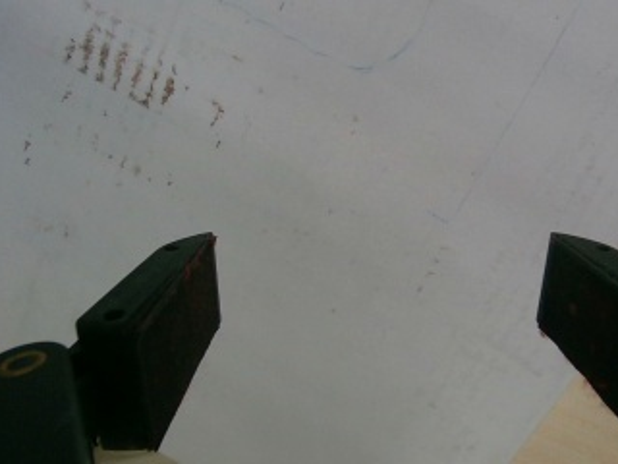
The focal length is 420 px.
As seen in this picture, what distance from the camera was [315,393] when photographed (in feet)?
0.900

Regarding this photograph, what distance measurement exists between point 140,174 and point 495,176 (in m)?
0.208

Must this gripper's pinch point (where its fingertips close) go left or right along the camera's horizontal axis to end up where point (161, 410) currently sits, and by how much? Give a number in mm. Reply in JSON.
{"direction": "left", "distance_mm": 42}

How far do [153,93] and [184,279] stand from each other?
20.1 cm

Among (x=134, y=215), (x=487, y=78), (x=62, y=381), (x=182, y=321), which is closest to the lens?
(x=62, y=381)

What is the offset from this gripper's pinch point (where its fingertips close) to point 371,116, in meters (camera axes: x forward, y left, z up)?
(0.118, -0.018, 0.070)

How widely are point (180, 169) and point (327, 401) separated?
0.173m

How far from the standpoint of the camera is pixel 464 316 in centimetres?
24.5

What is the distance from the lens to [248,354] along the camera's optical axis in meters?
0.276

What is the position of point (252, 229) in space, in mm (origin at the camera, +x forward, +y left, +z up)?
(256, 34, 2)

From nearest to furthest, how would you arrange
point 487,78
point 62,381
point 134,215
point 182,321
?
point 62,381 → point 182,321 → point 487,78 → point 134,215

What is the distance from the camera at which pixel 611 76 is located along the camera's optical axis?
0.203 m

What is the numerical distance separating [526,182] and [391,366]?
136mm

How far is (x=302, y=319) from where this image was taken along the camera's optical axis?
0.264 m

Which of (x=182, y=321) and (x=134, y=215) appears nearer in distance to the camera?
(x=182, y=321)

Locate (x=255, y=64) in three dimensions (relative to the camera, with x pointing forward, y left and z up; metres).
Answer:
(0.234, 0.029, 0.092)

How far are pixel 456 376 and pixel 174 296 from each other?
227 mm

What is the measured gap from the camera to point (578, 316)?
0.263 ft

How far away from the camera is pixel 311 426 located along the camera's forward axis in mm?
280

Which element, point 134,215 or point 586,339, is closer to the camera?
point 586,339

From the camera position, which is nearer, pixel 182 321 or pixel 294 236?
pixel 182 321

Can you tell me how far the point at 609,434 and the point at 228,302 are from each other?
254 mm

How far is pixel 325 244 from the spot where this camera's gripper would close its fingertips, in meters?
0.139

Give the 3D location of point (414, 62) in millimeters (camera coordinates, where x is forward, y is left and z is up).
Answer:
(219, -56, 90)

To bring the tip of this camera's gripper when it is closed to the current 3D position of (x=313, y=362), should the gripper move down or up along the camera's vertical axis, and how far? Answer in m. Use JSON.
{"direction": "down", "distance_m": 0.077}

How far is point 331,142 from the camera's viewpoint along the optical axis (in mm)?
236

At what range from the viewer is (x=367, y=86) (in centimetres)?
22.6
